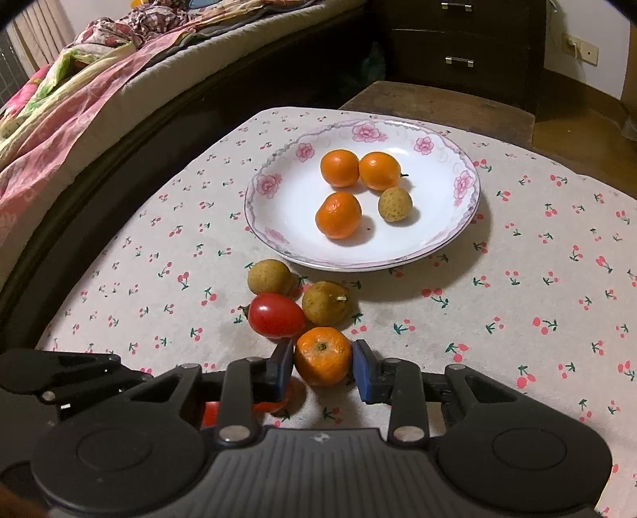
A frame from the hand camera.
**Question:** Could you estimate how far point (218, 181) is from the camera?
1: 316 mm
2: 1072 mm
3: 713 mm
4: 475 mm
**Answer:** 1

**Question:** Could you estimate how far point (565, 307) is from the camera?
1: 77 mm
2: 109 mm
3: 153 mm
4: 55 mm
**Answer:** 3

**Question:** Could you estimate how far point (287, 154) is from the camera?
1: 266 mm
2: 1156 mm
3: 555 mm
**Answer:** 1

